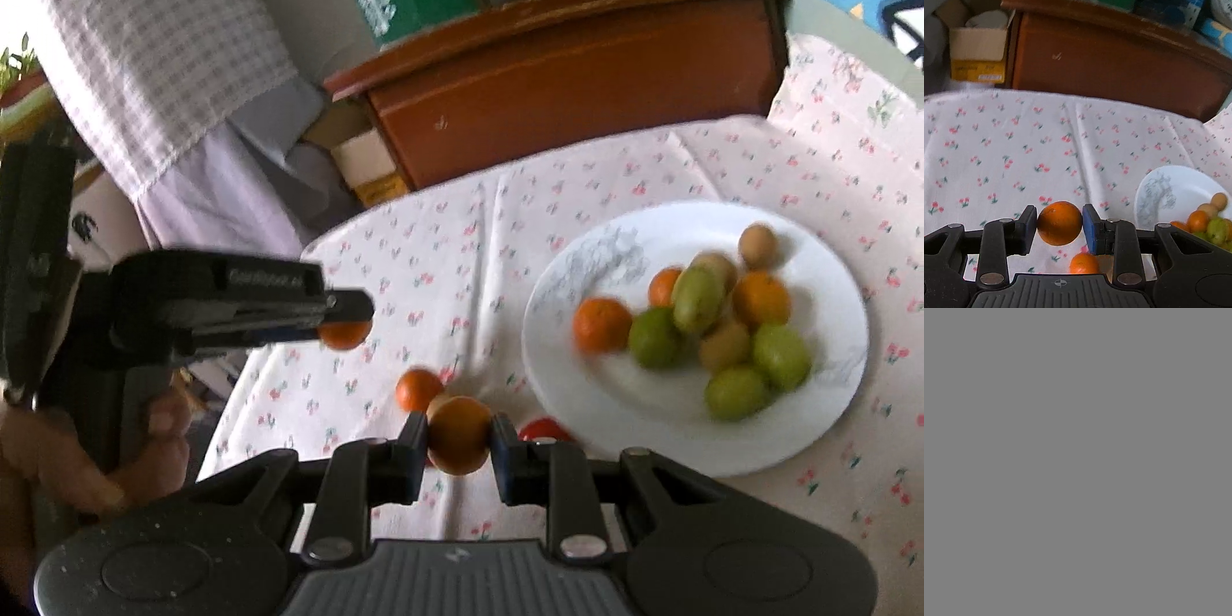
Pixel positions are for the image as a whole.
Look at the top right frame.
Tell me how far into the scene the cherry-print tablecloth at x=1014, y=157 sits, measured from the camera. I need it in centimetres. 27.2 cm
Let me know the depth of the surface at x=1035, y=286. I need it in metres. 0.054 m
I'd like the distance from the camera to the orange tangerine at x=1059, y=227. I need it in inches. 5.6 in
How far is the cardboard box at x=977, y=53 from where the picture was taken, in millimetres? 422 mm
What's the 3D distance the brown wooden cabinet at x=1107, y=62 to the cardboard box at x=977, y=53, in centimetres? 27.2 cm
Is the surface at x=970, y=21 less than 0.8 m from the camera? Yes
